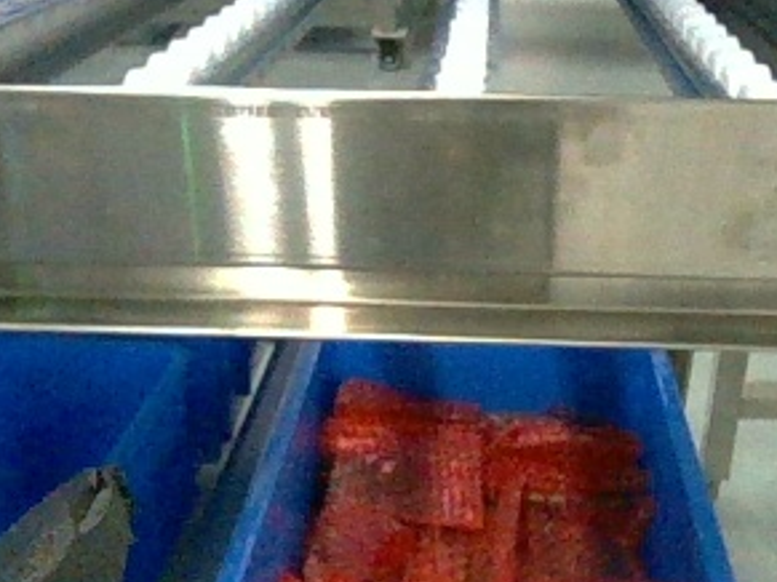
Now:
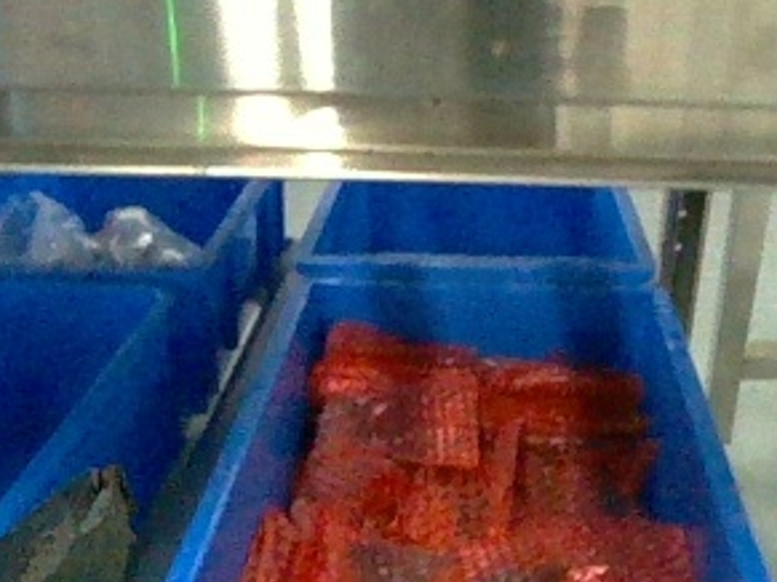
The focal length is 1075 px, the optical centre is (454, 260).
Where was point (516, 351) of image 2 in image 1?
[518, 404]
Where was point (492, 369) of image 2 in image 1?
[496, 425]
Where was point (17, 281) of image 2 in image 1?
[36, 338]
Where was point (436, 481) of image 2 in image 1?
[442, 542]
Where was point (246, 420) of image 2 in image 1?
[262, 486]
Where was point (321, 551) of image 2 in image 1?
out of view
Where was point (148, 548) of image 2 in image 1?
out of view
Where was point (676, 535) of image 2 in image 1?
out of view
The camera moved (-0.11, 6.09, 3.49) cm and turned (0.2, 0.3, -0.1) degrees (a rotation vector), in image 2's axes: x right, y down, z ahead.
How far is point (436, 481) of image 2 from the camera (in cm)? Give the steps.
Match in image 1: (442, 542)
Lens distortion: small
Without the rotation = (442, 542) rotated by (-0.2, -0.3, 0.1) degrees = (436, 546)
Disparity in y = 546 − 481 = 65 px
Pixels from centre = 546 − 260 = 286 px
Depth = (focal length × move down − pixels from centre × move ahead) / disparity = (1075 × 6.09 − 286 × 3.49) / 65 = (6546.75 − 998.14) / 65 = 5548.61 / 65 = 85.4 cm
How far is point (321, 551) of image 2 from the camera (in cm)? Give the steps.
Match in image 1: out of view, so can't triangulate
Depth by eye ≈ 72.4 cm
